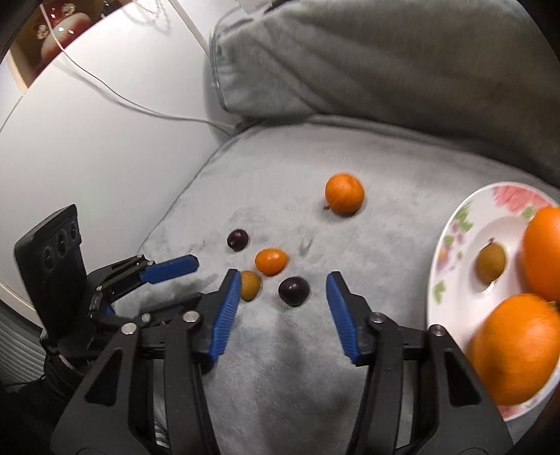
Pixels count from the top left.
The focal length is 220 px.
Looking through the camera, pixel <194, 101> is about 339 mm away.
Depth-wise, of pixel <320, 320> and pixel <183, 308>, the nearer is pixel <183, 308>.
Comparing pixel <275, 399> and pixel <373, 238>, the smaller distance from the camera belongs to pixel <275, 399>.
